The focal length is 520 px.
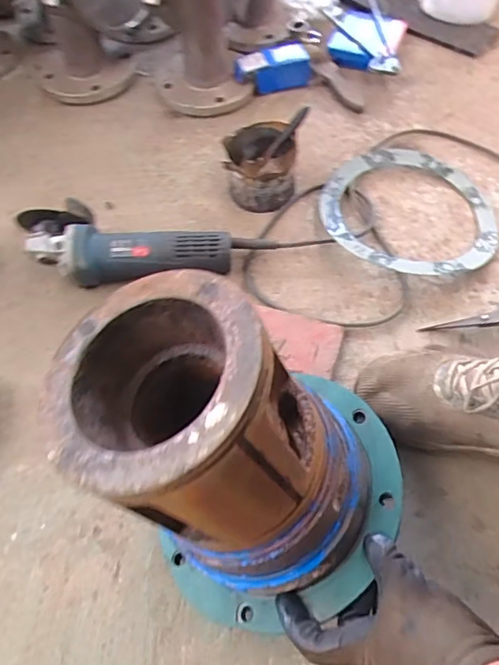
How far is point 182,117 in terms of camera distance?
34.66 inches

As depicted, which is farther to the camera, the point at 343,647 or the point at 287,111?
the point at 287,111

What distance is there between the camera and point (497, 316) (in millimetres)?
633

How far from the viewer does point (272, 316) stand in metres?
0.659

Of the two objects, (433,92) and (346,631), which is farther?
(433,92)

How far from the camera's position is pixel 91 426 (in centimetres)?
33.7

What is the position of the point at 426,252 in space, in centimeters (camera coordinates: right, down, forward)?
(24.4, -11.0, 71.6)

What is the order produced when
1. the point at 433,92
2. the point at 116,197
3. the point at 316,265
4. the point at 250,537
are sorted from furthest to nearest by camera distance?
1. the point at 433,92
2. the point at 116,197
3. the point at 316,265
4. the point at 250,537

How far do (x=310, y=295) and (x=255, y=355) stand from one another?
0.402m

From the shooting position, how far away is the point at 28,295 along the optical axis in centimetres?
71.5

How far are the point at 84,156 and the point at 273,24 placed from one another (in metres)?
0.437

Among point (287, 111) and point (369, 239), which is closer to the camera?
point (369, 239)

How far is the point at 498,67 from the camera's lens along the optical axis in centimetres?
91.7

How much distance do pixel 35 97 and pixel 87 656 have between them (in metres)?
0.882

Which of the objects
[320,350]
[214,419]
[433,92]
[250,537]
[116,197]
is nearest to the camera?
[214,419]

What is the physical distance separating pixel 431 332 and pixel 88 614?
1.625 ft

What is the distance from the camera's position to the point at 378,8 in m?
0.965

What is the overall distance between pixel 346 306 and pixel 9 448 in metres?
0.448

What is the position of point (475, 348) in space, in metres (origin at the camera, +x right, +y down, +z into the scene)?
(0.278, 0.020, 0.640)

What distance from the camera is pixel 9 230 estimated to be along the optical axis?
776 millimetres

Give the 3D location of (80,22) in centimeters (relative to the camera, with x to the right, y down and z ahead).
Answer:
(-27.5, -50.6, 85.1)

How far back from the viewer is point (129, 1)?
88.7cm

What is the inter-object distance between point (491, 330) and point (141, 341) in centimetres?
45.2
